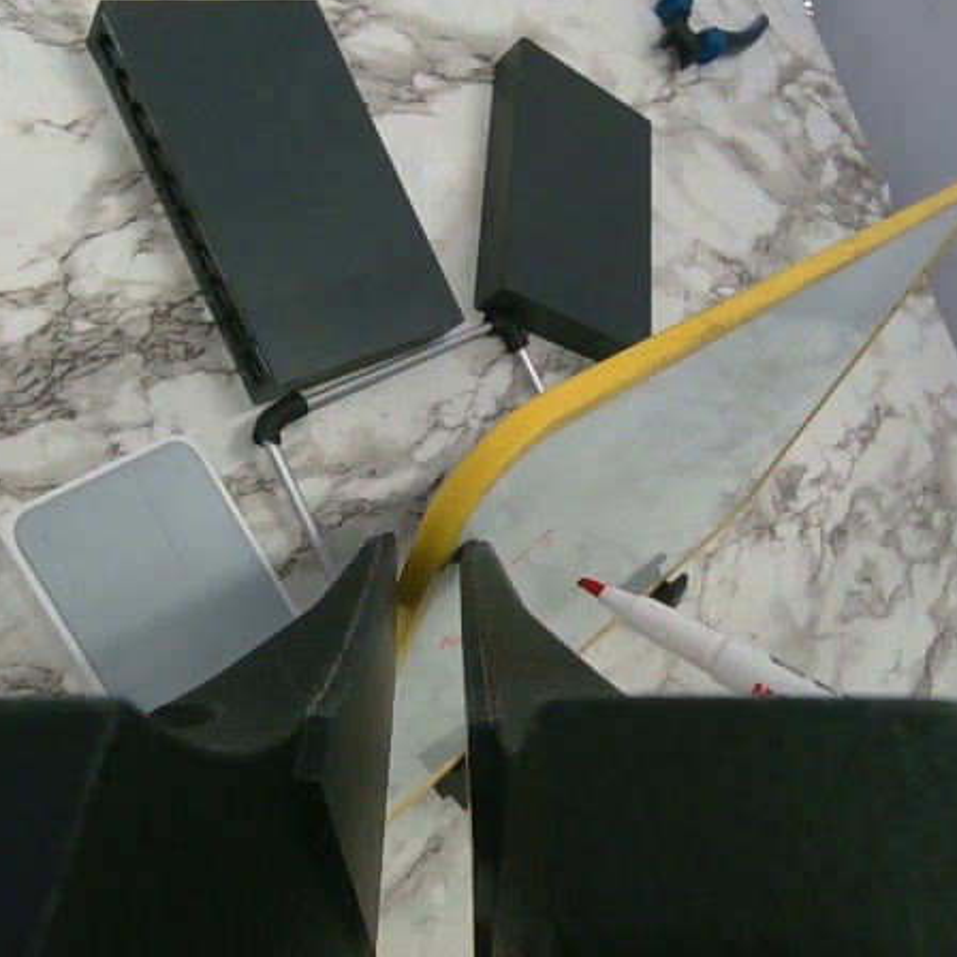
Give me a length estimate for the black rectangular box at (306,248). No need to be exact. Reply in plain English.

Taking its longest dimension, the black rectangular box at (306,248) measures about 0.16 m.

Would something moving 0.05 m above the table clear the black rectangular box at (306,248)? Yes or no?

yes

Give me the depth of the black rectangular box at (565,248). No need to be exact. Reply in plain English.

Looking through the camera, the black rectangular box at (565,248) is about 0.42 m away.

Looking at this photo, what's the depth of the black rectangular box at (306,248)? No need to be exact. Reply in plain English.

The black rectangular box at (306,248) lies at roughly 0.34 m from the camera.

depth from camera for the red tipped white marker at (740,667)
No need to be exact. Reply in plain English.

Measured from the camera, the red tipped white marker at (740,667) is 0.16 m away.

